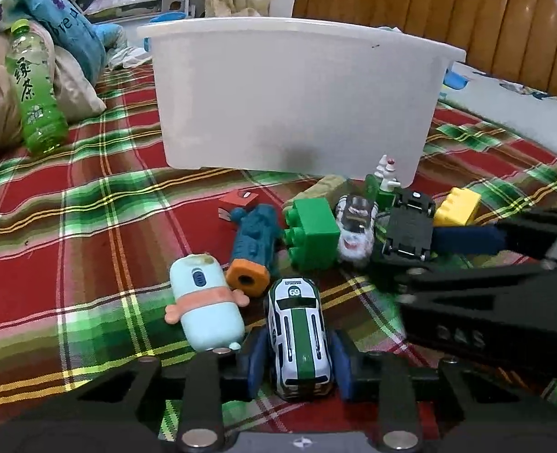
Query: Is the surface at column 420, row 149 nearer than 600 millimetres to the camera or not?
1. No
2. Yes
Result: 2.
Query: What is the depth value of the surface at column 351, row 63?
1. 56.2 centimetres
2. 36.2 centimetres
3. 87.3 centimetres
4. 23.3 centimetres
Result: 4.
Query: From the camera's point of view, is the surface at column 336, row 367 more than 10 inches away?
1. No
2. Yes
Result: 1.
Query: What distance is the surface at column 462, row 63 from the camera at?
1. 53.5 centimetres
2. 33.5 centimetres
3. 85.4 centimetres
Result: 3.
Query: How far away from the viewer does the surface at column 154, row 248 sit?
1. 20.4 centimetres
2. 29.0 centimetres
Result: 1.
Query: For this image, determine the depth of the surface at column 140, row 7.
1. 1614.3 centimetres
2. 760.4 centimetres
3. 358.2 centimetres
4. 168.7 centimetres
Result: 4.
